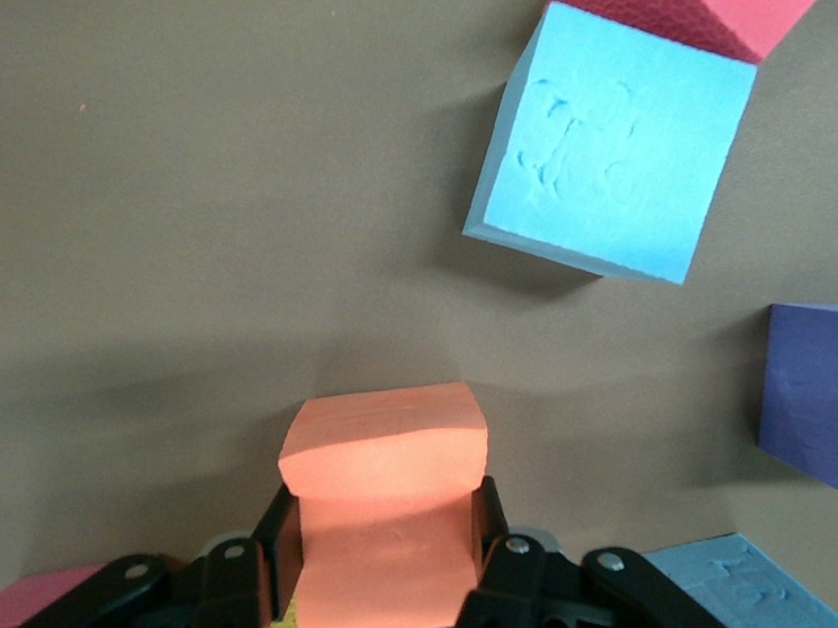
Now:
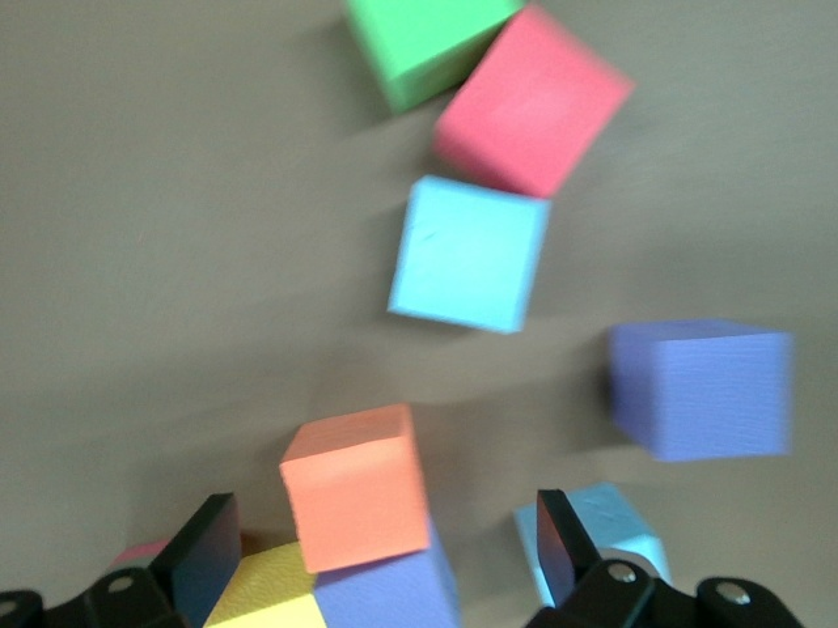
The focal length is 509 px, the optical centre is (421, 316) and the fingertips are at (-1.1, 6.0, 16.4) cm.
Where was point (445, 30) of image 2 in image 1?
out of view
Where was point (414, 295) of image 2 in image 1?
[519, 203]
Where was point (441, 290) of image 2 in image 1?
[566, 199]
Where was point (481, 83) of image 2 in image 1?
out of view
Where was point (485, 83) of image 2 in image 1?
out of view
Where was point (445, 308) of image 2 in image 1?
[569, 230]
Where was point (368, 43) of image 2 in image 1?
out of view
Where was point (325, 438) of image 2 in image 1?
[349, 422]
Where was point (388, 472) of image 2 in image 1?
[451, 478]
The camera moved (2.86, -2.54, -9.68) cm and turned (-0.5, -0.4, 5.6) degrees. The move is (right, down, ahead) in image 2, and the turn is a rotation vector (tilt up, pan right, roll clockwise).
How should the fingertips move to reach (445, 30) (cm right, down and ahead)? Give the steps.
Match in image 1: out of view, so can't triangulate
Depth ~ 22.0 cm
Right of the camera = (x - centre x) * depth / focal length = (445 - 421) * 22.0 / 509 = 1.0 cm
Down from the camera = (y - centre y) * depth / focal length = (30 - 316) * 22.0 / 509 = -12.4 cm
From the fingertips = (right, down, depth) - fingertips = (1.0, -12.4, 22.0) - (-1.1, 6.0, 16.4) = (2.1, -18.4, 5.6) cm
Would closing now pinch that exact spot? no
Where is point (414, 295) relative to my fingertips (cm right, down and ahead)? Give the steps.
Match in image 1: (519, 203)
Lens distortion: small
Corrected for the turn = (519, 203) rotated by (0.5, 0.4, -5.6) degrees = (511, 189)
Shift in y = 189 - 295 = -106 px
Pixels from centre = 189 - 316 = -127 px
Depth = (focal length * move down - pixels from centre * move ahead) / shift = (509 * (-2.54) - (-127) * (-9.68)) / (-106) = (-1292.86 - 1229.36) / (-106) = -2522.22 / (-106) = 23.8 cm
Right of the camera = (x - centre x) * depth / focal length = (414 - 421) * 23.8 / 509 = -0.3 cm
Down from the camera = (y - centre y) * depth / focal length = (295 - 316) * 23.8 / 509 = -1.0 cm
From the fingertips = (right, down, depth) - fingertips = (-0.3, -1.0, 23.8) - (-1.1, 6.0, 16.4) = (0.8, -7.0, 7.4) cm
Would closing now pinch that exact spot? no
